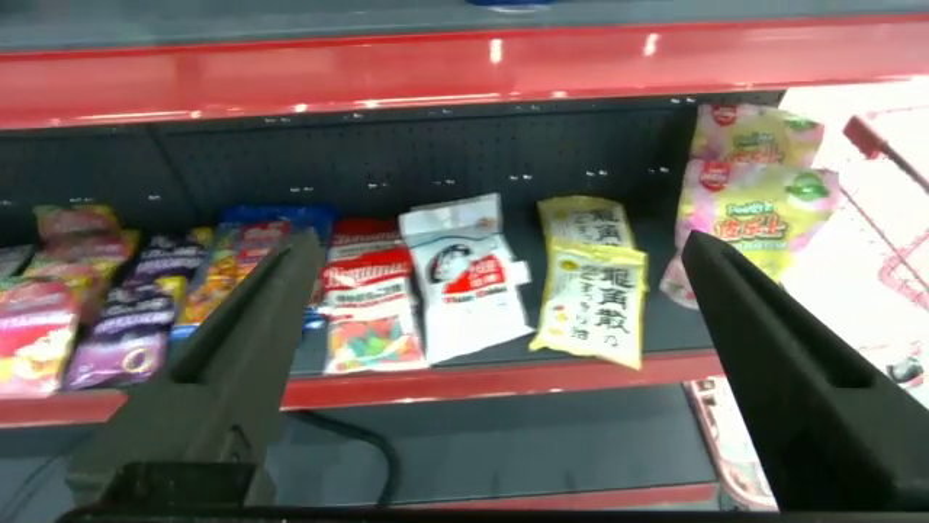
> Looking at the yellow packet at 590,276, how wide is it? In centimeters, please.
The yellow packet at 590,276: about 12.8 cm.
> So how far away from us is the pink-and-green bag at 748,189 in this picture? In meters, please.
About 0.558 m.
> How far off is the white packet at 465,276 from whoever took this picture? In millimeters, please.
The depth is 638 mm.
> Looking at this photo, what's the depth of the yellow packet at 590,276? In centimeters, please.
About 66.0 cm.
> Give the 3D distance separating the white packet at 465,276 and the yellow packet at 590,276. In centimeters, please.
Approximately 17.3 cm.
